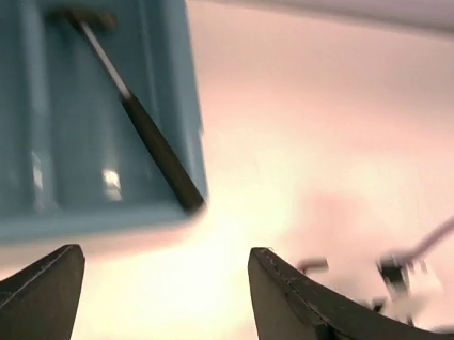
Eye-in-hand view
[request] Does the tray at pixel (x=73, y=172) come before or after the image centre in a right-to-left scan?
[reply] After.
[request] In the camera image, which side of the hammer at pixel (x=80, y=17), right or left, is the one farther from the gripper?
[reply] Left.
[request] Would the part of the tray at pixel (x=73, y=172) be in the half of this photo touching the neighbouring image if the neighbour went on the left?
[reply] Yes.
